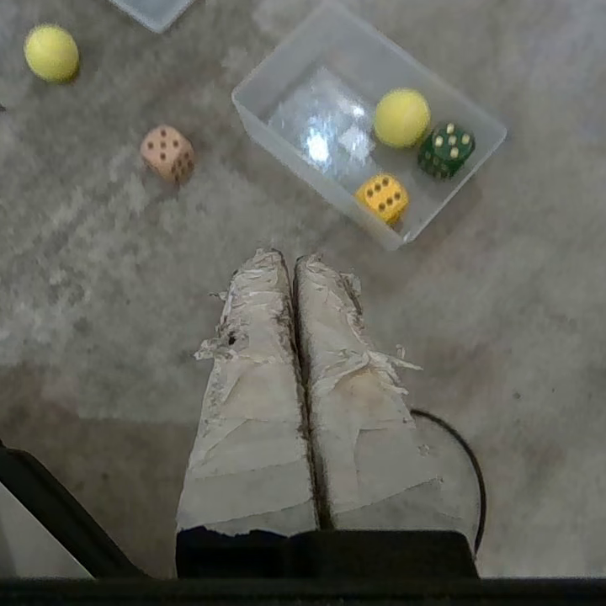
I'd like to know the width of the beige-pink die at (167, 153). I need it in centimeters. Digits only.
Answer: 6.7
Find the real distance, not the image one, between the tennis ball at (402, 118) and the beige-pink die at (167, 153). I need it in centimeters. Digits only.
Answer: 27.8
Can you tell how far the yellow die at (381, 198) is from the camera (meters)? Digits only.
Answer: 0.615
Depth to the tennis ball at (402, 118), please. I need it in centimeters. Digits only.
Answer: 62.6
